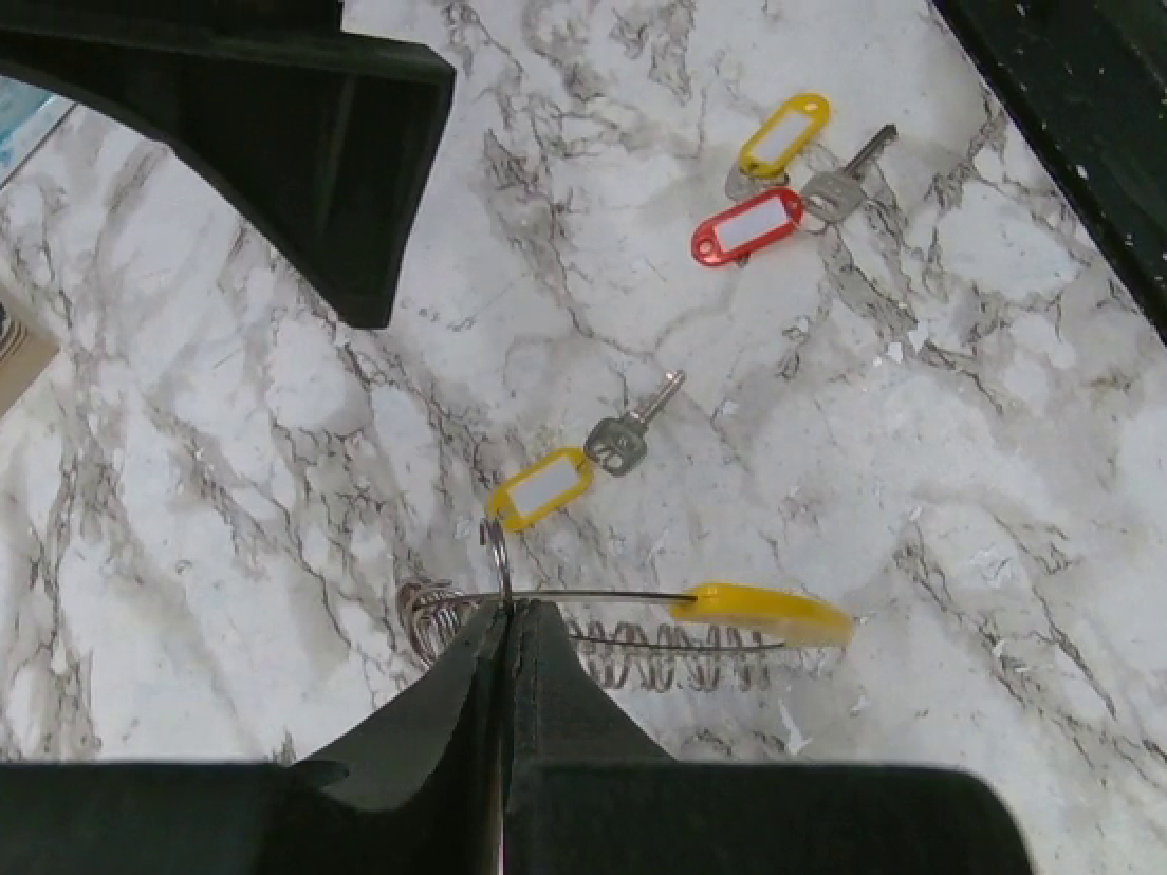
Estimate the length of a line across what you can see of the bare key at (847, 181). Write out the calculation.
Physical span ~ 4.9 cm
Endpoints: (811, 213), (896, 139)
Span in the image = sqrt((896 - 811)**2 + (213 - 139)**2) = 113 px
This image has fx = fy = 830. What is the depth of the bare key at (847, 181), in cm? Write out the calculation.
Depth = focal length * physical span / span in the image = 830 * 4.9 / 113 = 36.0 cm
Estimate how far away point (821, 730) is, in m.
0.29
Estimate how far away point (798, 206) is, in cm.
34.7
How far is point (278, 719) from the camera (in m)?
0.36
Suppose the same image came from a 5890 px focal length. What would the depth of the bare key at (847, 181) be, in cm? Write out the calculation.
Depth = focal length * physical span / span in the image = 5890 * 4.9 / 113 = 255.4 cm
